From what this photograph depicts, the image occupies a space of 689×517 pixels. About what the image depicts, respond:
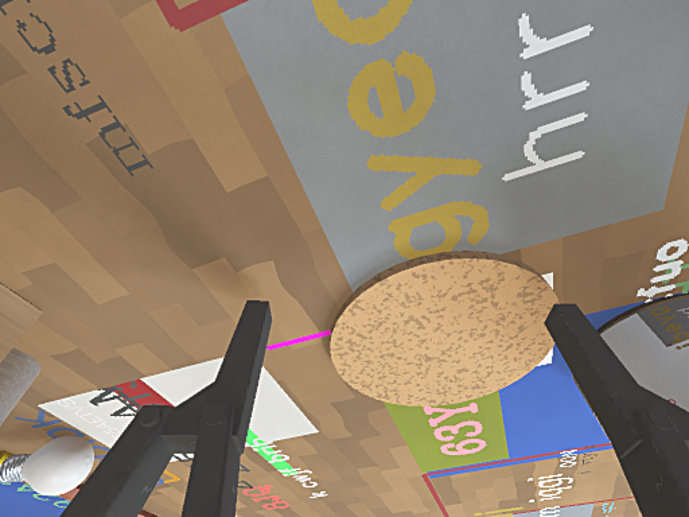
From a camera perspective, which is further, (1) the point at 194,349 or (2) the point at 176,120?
(1) the point at 194,349

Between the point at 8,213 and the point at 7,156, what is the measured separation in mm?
19

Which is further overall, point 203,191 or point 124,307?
point 124,307

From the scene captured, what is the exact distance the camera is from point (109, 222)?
0.10 meters

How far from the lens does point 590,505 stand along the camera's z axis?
267 mm

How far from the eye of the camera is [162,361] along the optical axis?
145 millimetres

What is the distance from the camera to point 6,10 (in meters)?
0.07

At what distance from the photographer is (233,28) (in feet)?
0.25

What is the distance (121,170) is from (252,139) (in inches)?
1.43

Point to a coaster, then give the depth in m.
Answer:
(443, 329), 0.131 m

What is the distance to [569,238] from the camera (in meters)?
0.11

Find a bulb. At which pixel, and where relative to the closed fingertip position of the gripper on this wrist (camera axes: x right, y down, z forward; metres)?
(51, 466), offset (-0.154, 0.076, 0.044)

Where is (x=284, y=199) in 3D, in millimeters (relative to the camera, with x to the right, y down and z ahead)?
(-17, -16, 101)

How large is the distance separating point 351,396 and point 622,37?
0.15m

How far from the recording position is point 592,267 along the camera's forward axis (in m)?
0.12

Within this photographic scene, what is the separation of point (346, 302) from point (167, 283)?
2.37 inches

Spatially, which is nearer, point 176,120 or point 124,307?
point 176,120

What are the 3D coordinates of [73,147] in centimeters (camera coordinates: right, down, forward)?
(-6.8, -2.8, 9.0)

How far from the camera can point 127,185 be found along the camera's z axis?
9.7cm
